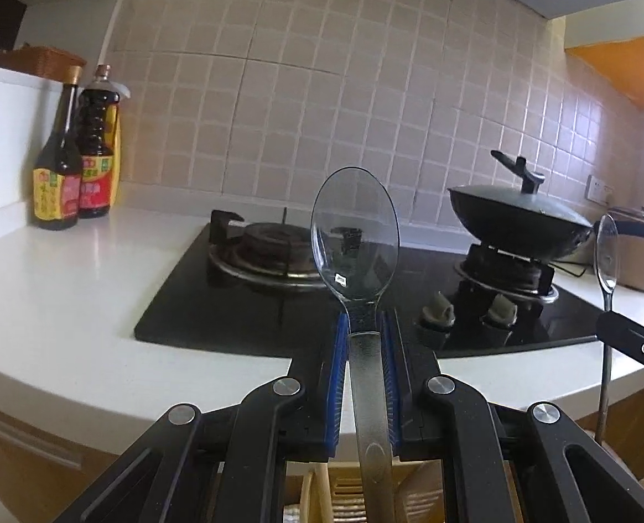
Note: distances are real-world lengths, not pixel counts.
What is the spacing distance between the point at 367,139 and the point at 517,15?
62.7 centimetres

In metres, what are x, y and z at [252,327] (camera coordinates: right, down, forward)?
(-0.069, 0.065, 0.330)

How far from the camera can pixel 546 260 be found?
1.645 ft

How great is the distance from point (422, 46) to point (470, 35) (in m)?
0.156

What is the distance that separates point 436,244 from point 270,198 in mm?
455

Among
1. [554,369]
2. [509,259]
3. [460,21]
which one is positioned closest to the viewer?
[554,369]

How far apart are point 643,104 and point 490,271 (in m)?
1.215

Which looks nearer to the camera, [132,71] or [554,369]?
[554,369]

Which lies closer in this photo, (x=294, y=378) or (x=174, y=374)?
(x=294, y=378)

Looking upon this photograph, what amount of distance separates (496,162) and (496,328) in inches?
25.38

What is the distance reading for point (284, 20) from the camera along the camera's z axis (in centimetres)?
64.2

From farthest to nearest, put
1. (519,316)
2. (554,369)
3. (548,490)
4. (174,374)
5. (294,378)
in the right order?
(519,316)
(554,369)
(174,374)
(294,378)
(548,490)

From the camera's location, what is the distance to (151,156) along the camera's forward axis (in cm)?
71.8

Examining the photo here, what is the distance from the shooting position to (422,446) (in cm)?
6.4

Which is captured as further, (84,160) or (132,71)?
(132,71)

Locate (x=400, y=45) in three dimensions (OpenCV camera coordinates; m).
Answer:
(0.178, -0.524, 0.695)

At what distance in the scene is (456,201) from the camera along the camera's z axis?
57.2 cm

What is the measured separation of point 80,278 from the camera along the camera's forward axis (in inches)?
13.40

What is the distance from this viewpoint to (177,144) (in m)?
0.721

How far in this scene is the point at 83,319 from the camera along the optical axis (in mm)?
271

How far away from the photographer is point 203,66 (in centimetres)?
65.9

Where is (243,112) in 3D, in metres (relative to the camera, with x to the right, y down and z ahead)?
(-0.187, -0.336, 0.717)

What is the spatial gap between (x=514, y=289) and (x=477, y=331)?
19.5 centimetres
